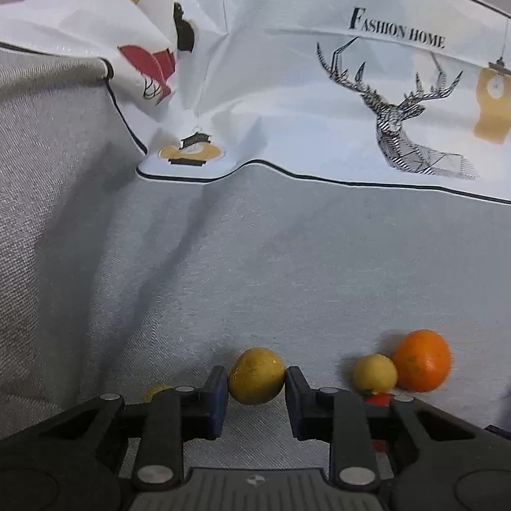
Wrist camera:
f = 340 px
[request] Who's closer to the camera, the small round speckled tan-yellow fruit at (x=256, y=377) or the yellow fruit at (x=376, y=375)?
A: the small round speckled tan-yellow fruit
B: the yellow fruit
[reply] A
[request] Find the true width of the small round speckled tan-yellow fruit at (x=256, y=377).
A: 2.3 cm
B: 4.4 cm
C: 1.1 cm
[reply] A
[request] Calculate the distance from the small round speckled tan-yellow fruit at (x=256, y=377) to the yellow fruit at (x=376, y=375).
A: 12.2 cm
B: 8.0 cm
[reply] B
